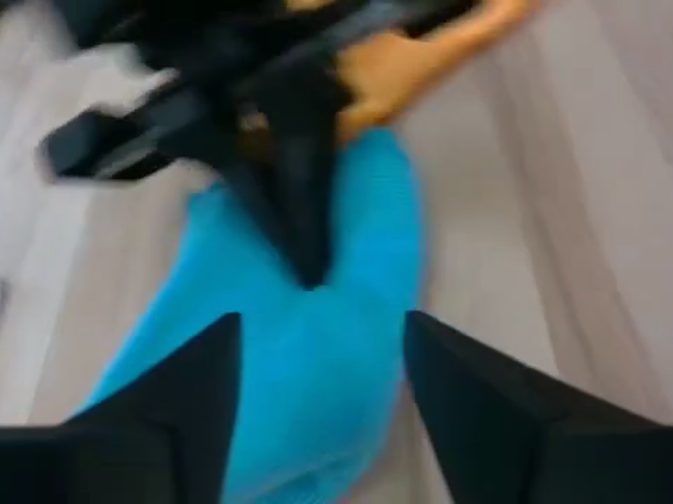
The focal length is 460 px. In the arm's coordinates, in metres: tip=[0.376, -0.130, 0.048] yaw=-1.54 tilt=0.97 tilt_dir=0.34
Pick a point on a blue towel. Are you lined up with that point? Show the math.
Blue towel: pixel (323, 333)
Spot straight below the gripper: (377, 388)
Error right in the image ~ -0.016 m
Error up in the image ~ 0.021 m
Image right, in the arm's axes = (cos(yaw), sin(yaw)) = (cos(-1.54), sin(-1.54)) = (0.031, -1.000)
Image up, in the arm's axes = (-sin(yaw), cos(yaw)) = (1.000, 0.031)
Move = error right * image right + error up * image up = -0.016 * (0.031, -1.000) + 0.021 * (1.000, 0.031) = (0.021, 0.017) m
Goal = tip + move = (0.376, -0.130) + (0.021, 0.017) = (0.397, -0.113) m
Length of the move = sqrt(0.021**2 + 0.017**2) = 0.027 m
Lined up (within 0.02 m)? 0.027 >= 0.02, so no
